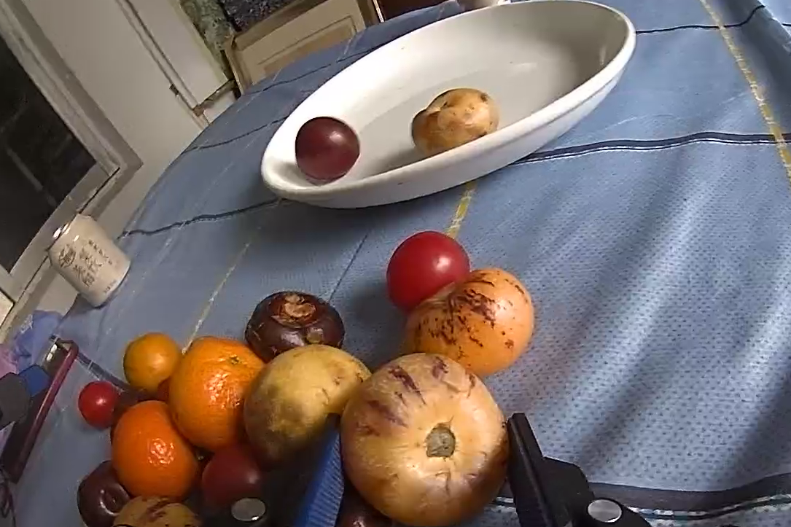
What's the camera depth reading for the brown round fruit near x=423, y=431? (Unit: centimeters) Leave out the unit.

10.8

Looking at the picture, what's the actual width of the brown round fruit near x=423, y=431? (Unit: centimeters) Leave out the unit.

4.3

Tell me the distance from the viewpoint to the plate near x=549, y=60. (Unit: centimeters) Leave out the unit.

27.1

